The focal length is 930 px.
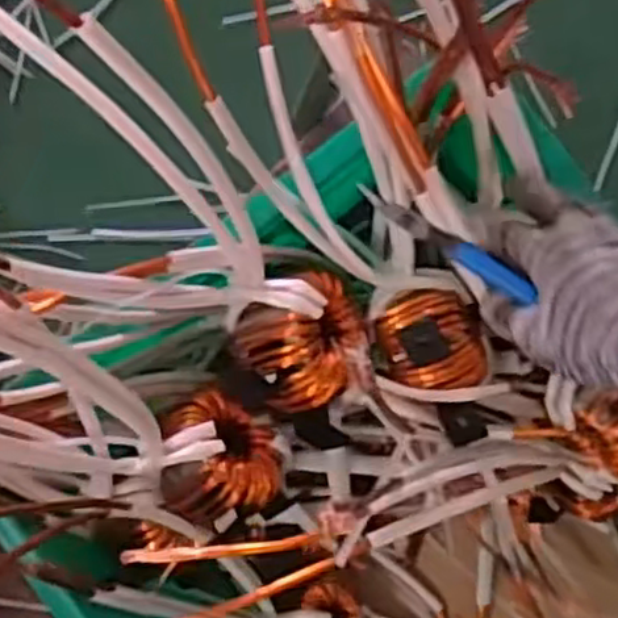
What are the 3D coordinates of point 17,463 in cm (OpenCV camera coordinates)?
(-17.4, 9.3, 56.2)

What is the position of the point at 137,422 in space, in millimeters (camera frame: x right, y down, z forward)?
(-103, 68, 559)

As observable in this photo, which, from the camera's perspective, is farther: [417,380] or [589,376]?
[417,380]

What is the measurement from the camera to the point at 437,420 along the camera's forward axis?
0.601m

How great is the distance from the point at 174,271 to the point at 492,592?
1.361ft

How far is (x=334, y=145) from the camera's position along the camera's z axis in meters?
0.562

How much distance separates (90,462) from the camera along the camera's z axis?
22.87 inches

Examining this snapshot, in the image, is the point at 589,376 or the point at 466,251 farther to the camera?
the point at 466,251

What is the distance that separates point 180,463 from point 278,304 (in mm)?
127

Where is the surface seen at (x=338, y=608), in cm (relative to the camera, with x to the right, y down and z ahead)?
(2.4, 23.6, 72.3)

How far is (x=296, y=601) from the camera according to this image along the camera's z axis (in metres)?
0.706

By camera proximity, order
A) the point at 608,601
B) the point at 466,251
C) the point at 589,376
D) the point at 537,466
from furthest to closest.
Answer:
1. the point at 608,601
2. the point at 537,466
3. the point at 466,251
4. the point at 589,376

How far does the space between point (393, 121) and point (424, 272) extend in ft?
0.368

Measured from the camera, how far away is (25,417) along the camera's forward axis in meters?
0.555

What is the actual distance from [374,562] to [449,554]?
0.067 m

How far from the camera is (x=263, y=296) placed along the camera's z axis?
1.835ft

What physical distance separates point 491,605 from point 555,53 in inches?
21.59

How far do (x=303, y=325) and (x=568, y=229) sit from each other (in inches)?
6.88

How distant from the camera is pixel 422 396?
59.8cm

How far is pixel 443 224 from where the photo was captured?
1.765 ft

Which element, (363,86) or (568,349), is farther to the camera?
(363,86)

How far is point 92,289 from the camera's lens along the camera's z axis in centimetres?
49.5

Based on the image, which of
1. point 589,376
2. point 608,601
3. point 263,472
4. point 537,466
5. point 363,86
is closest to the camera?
point 589,376
